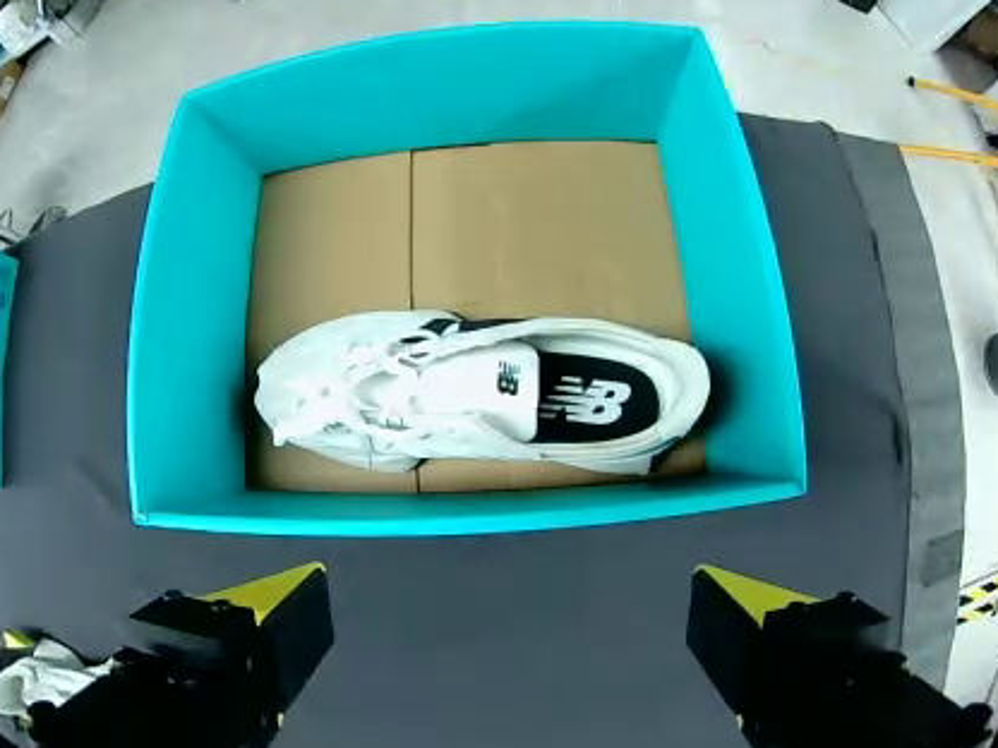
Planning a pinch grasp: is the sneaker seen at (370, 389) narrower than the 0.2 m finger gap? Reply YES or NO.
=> YES
